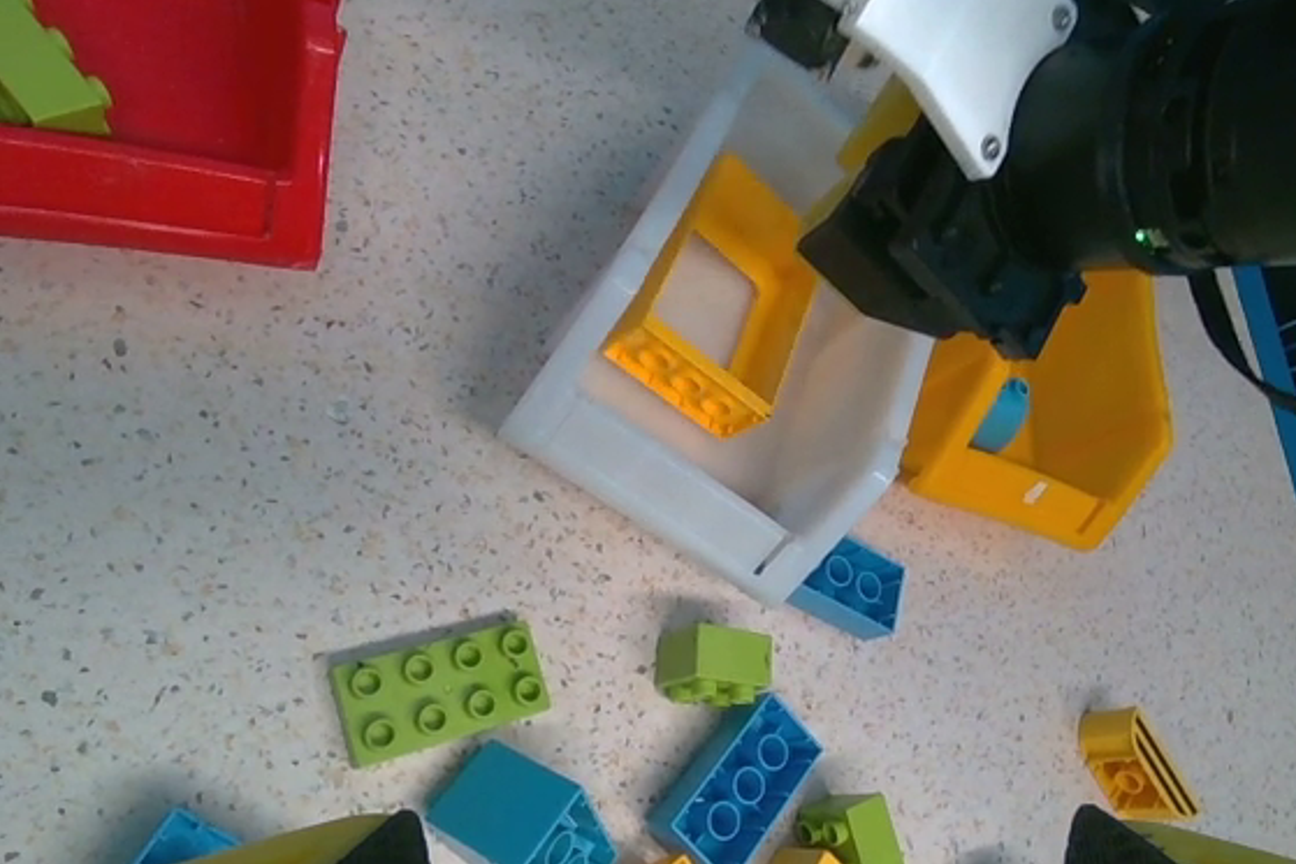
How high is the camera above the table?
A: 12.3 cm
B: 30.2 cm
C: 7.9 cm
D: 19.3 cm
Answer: B
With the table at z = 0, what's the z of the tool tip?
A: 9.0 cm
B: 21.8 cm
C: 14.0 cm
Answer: B
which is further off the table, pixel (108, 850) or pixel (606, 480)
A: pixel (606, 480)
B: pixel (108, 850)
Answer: A
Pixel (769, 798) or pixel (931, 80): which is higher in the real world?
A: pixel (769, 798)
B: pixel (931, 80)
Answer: B
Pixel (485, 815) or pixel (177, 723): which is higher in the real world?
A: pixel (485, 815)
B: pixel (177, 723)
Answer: A
